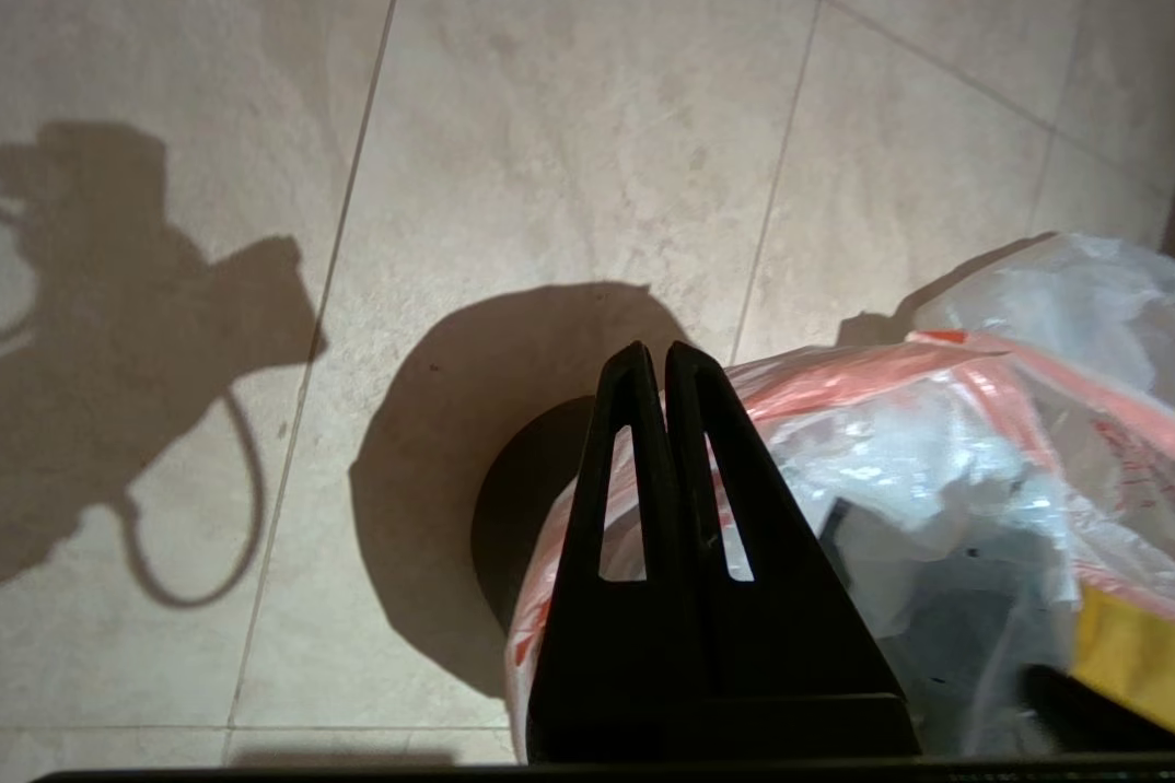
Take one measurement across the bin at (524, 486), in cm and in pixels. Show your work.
Actual size ≈ 14.6 cm
Edge pixels: (480, 590), (561, 402)
Size in the image = √((561 - 480)² + (590 - 402)²) = 205 px
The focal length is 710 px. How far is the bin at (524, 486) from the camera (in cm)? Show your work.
Depth = focal length · actual size / size in the image = 710 · 14.6 / 205 = 50.6 cm
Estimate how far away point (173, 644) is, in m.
0.436
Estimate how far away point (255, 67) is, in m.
0.416
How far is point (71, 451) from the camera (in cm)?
40.4
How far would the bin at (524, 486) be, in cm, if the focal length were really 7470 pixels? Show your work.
Depth = focal length · actual size / size in the image = 7470 · 14.6 / 205 = 532.0 cm
